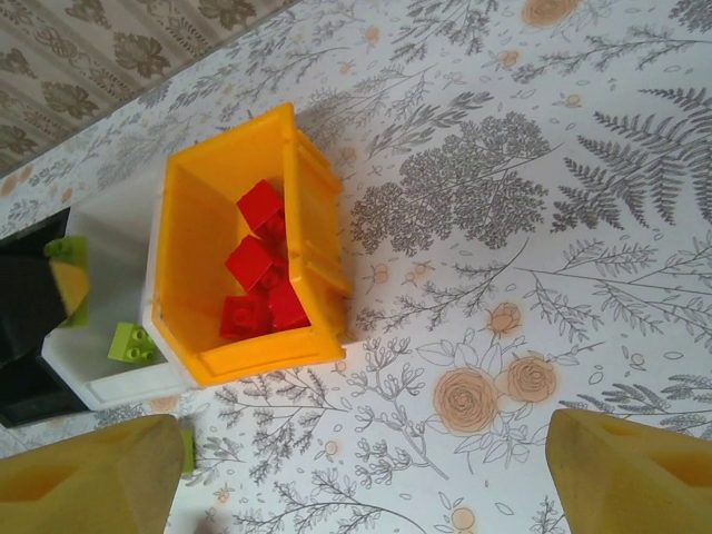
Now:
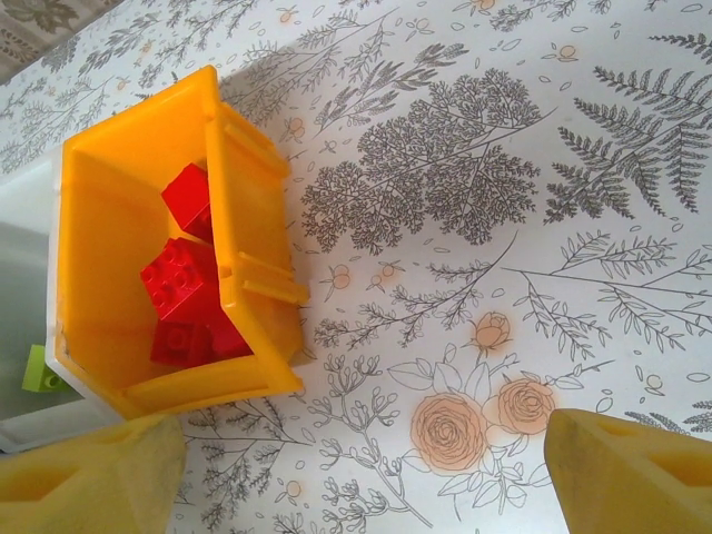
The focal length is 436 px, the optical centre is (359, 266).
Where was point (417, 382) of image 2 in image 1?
[441, 359]
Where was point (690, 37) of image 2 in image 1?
[670, 90]
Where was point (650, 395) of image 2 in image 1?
[633, 370]
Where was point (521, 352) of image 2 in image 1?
[528, 335]
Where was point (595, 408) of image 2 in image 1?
[588, 382]
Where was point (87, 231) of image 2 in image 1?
[180, 227]
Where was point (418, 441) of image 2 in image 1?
[440, 407]
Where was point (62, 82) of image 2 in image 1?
[154, 117]
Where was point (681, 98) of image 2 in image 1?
[663, 137]
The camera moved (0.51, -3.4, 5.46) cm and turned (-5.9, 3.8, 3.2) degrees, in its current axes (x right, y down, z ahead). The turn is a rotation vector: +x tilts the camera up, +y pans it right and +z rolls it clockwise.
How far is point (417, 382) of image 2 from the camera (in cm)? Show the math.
Match in image 1: (441, 359)
Lens distortion: small
With the camera's turn undone = (441, 359) rotated by (5.9, -3.8, -3.2) degrees = (414, 308)
Shift in y = 308 - 382 = -74 px
Pixels from centre = 308 - 266 = 42 px
Depth = (focal length * move down - pixels from centre * move ahead) / shift = (436 * (-3.4) - 42 * 5.46) / (-74) = (-1482.4 - 229.32) / (-74) = -1711.72 / (-74) = 23.1 cm
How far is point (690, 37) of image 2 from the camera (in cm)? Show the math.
Match in image 1: (670, 90)
Lens distortion: small
With the camera's turn undone = (670, 90) rotated by (5.9, -3.8, -3.2) degrees = (631, 28)
Shift in x = 631 - 690 = -59 px
Pixels from centre = 631 - 359 = 272 px
Depth = (focal length * move right - pixels from centre * move ahead) / shift = (436 * 0.51 - 272 * 5.46) / (-59) = (222.36 - 1485.12) / (-59) = -1262.76 / (-59) = 21.4 cm
